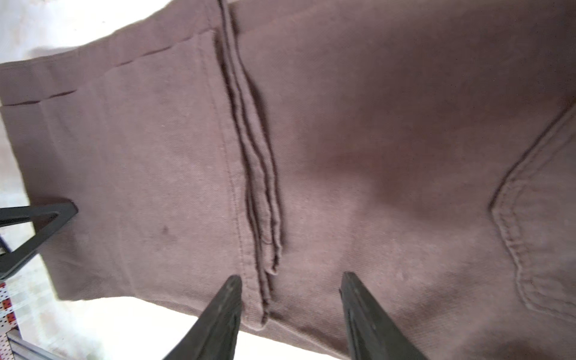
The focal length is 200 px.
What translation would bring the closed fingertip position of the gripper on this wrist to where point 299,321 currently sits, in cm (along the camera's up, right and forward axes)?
(-5.7, 0.7, 6.7)

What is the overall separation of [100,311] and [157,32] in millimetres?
358

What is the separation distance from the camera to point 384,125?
0.396 feet

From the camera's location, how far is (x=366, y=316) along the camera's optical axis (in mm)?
72

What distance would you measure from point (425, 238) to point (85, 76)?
0.308 metres

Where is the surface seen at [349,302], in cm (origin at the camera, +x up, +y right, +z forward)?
(-5.3, 2.7, 9.1)

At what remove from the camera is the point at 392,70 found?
0.373ft

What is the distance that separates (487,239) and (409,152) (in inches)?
2.35

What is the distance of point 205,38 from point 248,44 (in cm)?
3.2

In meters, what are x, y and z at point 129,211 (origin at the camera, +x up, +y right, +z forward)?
(-0.031, -0.158, 0.199)

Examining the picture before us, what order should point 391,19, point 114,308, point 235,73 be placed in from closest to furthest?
point 391,19 < point 235,73 < point 114,308

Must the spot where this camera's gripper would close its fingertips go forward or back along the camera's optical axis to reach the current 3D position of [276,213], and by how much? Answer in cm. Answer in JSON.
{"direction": "forward", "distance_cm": 5.2}

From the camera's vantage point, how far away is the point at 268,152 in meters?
0.139

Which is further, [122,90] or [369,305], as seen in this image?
[122,90]

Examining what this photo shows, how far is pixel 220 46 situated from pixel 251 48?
0.023m

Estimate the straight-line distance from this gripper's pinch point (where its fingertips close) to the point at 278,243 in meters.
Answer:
0.056

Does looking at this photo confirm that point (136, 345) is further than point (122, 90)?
Yes

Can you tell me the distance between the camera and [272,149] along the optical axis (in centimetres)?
14.2

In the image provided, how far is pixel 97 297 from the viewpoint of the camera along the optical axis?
0.824ft

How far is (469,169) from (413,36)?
0.242 ft

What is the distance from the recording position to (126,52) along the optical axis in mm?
169

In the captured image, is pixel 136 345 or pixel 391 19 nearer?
pixel 391 19

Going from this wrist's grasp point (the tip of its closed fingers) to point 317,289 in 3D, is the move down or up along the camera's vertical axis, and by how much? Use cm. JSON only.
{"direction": "down", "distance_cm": 2.8}

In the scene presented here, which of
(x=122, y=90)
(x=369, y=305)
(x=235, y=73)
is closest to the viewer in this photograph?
(x=369, y=305)

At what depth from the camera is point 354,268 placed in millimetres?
138

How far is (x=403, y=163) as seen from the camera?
12.0 centimetres

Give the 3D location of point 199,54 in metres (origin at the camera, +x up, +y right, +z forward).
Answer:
(0.080, -0.063, 0.141)
